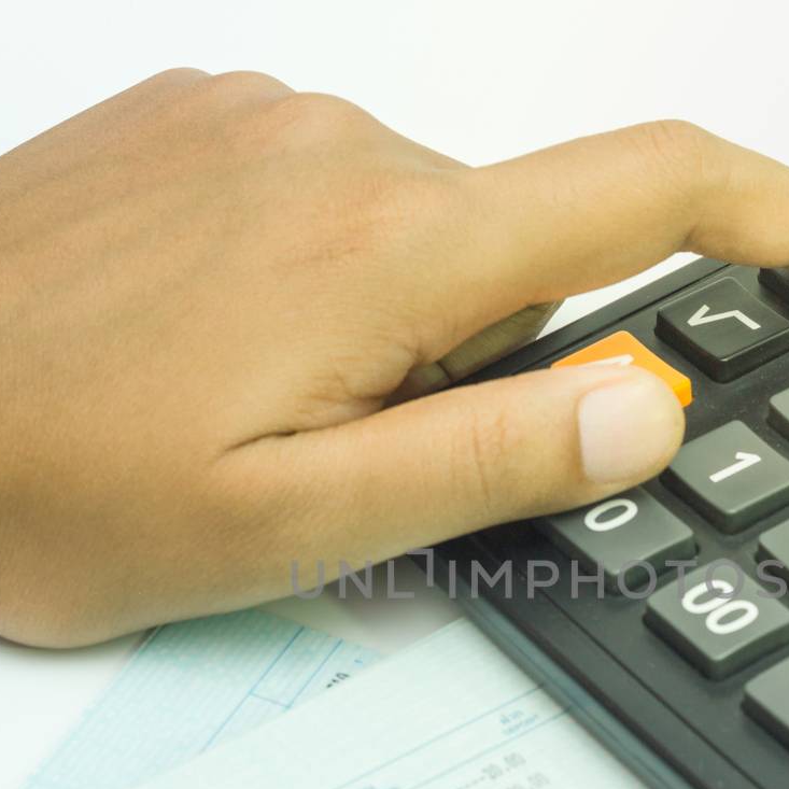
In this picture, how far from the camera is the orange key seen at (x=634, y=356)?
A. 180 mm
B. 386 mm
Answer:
B. 386 mm
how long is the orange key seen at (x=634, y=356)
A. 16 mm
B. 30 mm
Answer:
A. 16 mm
